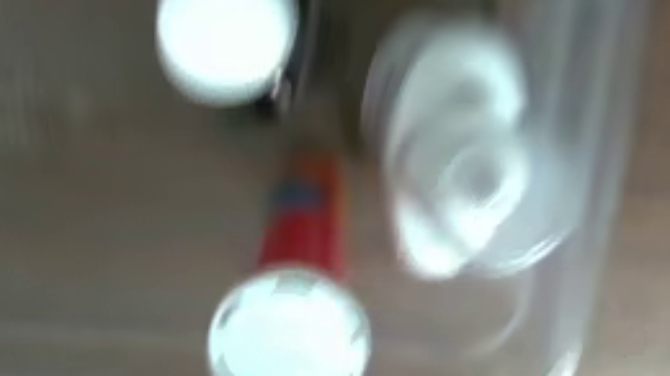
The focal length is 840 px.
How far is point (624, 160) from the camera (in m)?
0.300
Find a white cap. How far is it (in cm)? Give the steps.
Location: (289, 343)
Endpoints: (210, 345), (369, 345)
Size in the image = 369 − 210 = 159 px
True size ≈ 3.4 cm
Distance from the camera = focal length × true size ÷ size in the image = 840 × 3.4 ÷ 159 = 18.0 cm
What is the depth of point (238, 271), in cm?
32.1
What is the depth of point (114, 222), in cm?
31.8
